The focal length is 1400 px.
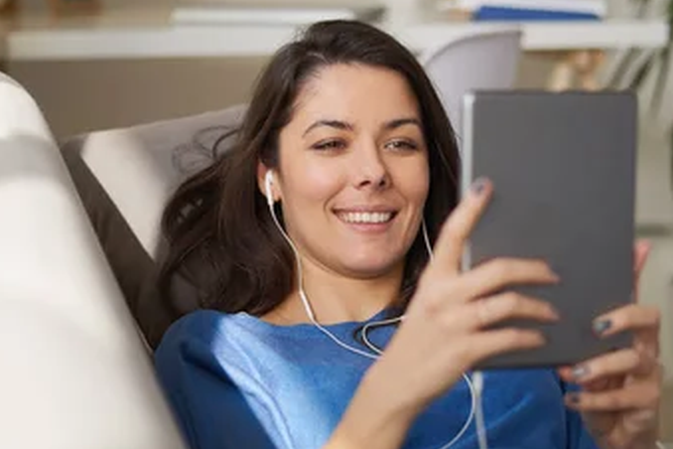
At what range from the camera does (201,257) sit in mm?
1588

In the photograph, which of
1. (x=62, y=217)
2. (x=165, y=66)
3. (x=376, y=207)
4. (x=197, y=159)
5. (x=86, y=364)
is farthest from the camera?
(x=165, y=66)

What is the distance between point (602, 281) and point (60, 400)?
1.44 ft

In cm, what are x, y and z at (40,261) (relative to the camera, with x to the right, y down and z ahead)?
(-22, 3, 106)

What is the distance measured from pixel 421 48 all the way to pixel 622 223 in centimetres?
182

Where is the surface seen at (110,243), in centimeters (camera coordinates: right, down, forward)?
(-27, 2, 167)

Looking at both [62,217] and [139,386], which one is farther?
[62,217]

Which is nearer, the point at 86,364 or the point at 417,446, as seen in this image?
the point at 86,364

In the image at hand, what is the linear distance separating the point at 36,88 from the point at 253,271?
203 cm

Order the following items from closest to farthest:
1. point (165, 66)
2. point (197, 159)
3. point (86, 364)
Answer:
point (86, 364) → point (197, 159) → point (165, 66)

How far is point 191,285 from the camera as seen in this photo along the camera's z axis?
5.19 ft

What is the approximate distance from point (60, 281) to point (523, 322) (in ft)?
1.14

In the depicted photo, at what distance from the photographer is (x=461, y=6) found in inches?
120

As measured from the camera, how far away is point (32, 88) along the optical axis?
3397mm

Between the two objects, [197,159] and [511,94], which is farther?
[197,159]

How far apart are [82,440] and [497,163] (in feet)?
1.23

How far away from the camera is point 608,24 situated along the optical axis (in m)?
2.96

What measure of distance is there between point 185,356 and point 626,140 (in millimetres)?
531

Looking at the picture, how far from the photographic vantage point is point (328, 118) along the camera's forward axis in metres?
1.40

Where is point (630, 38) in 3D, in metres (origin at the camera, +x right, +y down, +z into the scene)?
(0.63, -0.40, 2.97)

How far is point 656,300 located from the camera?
3.48 meters

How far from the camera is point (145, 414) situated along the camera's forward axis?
90 centimetres

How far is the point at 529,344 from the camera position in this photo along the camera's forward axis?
3.48 feet
